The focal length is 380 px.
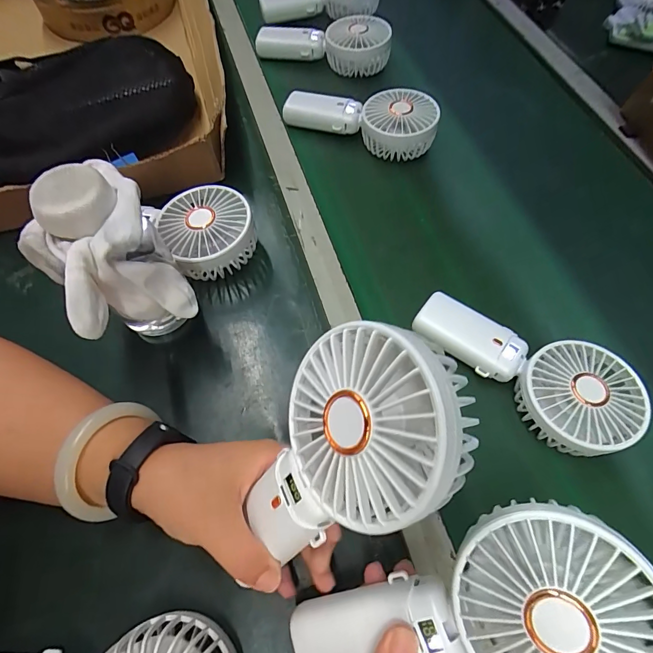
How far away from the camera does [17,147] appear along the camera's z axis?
369 millimetres

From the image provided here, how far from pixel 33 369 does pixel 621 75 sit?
0.817m

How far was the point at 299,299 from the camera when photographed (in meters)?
0.355

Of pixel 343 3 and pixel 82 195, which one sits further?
pixel 343 3

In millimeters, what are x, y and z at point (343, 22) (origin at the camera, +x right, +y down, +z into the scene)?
(23, -417, 524)

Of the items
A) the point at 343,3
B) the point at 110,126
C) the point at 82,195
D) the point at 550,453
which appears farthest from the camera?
the point at 343,3

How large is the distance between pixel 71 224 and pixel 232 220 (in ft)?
0.483

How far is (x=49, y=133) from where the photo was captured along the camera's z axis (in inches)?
14.67

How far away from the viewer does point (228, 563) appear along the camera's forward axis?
0.202 metres

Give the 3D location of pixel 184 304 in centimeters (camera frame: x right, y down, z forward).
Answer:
(-10.1, -1.6, 27.0)

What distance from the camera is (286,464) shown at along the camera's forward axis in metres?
0.207

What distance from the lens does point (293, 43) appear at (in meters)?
0.519

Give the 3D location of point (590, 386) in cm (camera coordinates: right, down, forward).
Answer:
(20.4, 4.6, 29.4)

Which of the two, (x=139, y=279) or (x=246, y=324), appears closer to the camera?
(x=139, y=279)

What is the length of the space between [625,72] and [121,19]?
0.709m

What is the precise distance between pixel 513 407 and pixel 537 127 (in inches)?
18.70

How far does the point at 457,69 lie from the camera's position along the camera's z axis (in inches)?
30.28

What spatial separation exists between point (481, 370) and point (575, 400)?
0.230ft

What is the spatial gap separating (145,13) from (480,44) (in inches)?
23.72

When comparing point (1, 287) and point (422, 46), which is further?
point (422, 46)

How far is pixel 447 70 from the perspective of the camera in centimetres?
76.6

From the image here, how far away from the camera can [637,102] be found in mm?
478

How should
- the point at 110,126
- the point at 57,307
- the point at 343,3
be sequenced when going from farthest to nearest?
the point at 343,3, the point at 110,126, the point at 57,307
